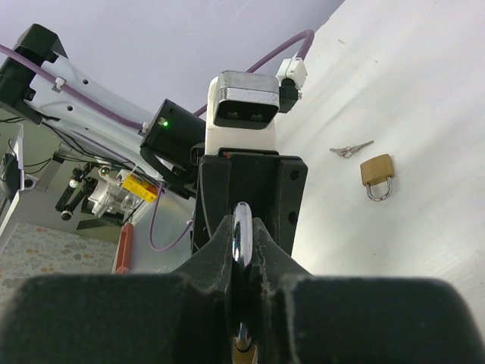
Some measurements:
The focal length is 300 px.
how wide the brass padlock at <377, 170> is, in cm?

3.7 cm.

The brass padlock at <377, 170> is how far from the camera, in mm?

358 mm.

